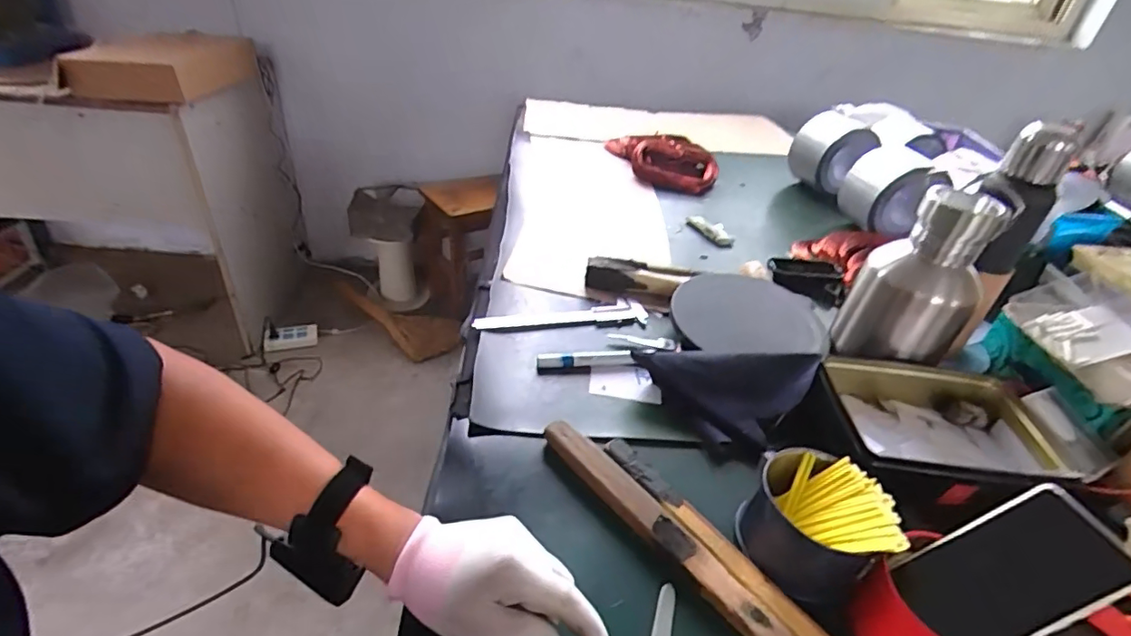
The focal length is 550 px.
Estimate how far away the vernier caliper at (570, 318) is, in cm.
70.7
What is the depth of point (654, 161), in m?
1.179
